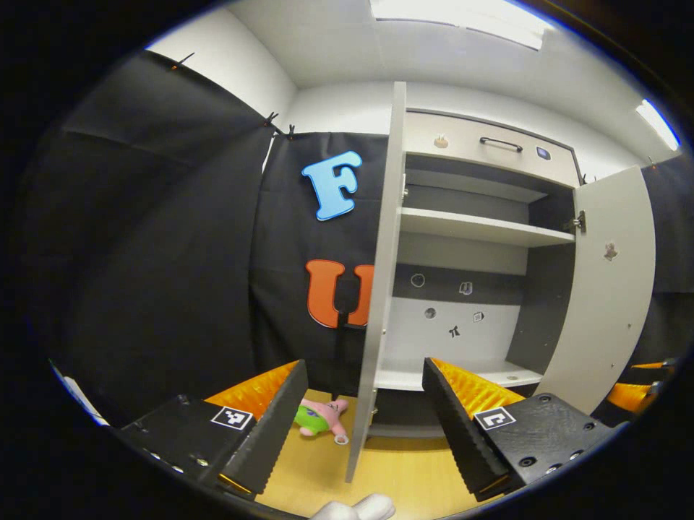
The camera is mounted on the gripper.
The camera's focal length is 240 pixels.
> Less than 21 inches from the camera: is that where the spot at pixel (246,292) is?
no
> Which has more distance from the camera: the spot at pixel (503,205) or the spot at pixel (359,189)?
the spot at pixel (359,189)
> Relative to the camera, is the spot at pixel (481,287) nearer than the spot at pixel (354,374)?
yes
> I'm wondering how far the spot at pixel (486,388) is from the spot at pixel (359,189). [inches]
~34.9 inches
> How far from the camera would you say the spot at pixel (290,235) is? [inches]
~35.6 inches
